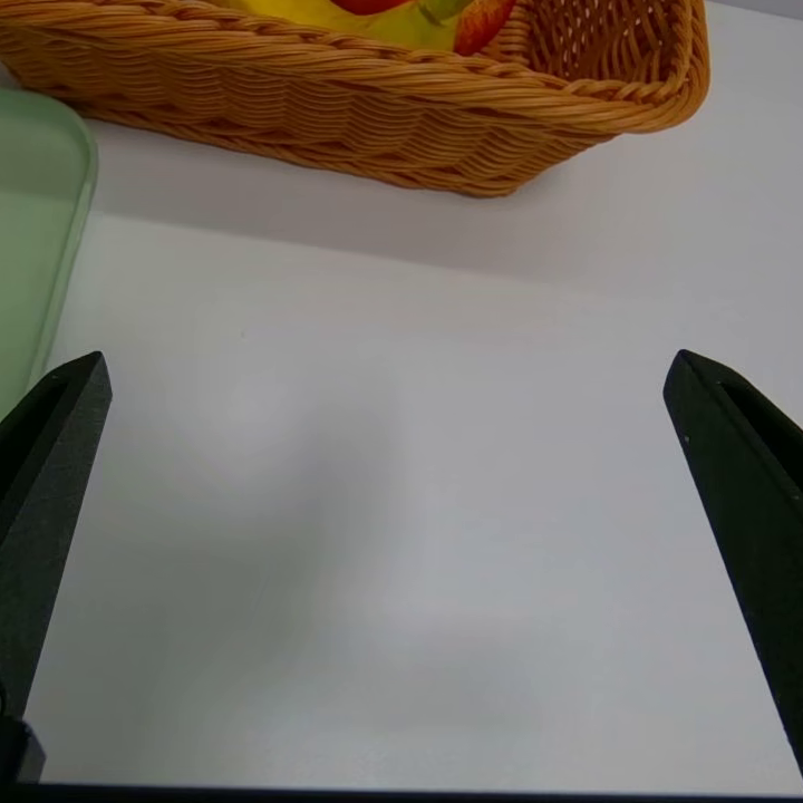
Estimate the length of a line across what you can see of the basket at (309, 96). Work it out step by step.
Actual span ≈ 24.7 cm
Opposite edges: (58, 98), (702, 98)
Span in pixels = 702 − 58 = 644 px
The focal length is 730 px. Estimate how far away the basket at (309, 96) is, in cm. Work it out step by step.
Depth = focal length × actual span / span in pixels = 730 × 24.7 / 644 = 28.0 cm
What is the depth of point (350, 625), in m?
0.244
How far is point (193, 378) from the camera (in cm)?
27.2
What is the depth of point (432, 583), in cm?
25.3
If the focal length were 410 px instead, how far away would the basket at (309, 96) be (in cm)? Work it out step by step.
Depth = focal length × actual span / span in pixels = 410 × 24.7 / 644 = 15.7 cm
